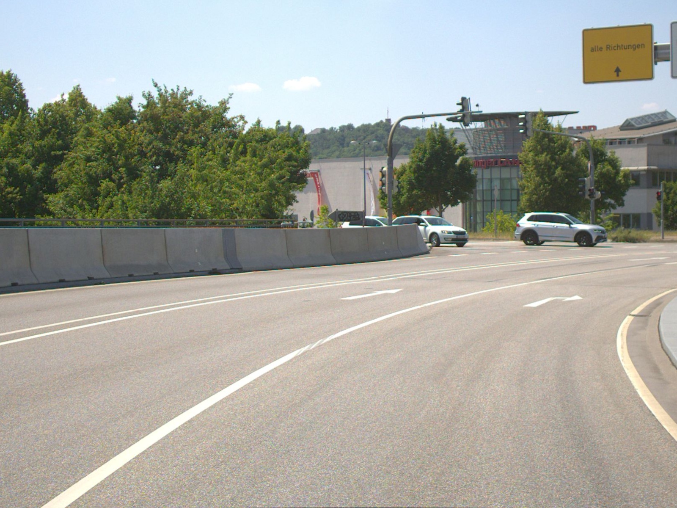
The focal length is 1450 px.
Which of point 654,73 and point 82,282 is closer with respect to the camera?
point 82,282

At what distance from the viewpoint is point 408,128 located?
63.0 metres

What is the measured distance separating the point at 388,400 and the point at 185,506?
513 cm

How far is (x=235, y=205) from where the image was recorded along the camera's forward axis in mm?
52173

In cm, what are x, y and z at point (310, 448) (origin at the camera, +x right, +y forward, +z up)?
(-20, 1023, -136)

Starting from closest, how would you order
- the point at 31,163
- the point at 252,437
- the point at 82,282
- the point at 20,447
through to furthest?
the point at 20,447 → the point at 252,437 → the point at 82,282 → the point at 31,163

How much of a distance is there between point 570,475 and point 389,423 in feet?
8.02

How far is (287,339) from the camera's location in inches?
748

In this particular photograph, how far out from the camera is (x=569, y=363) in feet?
55.0

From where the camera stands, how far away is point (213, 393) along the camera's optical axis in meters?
13.1

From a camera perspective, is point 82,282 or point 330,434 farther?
point 82,282

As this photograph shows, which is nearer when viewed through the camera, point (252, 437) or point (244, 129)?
point (252, 437)

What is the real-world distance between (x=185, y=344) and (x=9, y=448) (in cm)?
815

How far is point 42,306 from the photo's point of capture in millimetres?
23853

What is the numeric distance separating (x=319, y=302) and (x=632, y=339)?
8.17 metres

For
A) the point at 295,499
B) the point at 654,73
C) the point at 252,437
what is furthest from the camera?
the point at 654,73

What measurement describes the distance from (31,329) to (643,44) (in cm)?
3680

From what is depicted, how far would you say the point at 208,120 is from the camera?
59.5 meters

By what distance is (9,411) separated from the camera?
1166 cm

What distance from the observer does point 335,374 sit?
14989 millimetres

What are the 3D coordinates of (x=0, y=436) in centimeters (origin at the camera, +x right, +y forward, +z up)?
(-241, 1036, -129)

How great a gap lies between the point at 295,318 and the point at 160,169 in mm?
35900

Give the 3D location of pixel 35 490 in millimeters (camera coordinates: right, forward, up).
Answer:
(-1744, 8373, -1350)
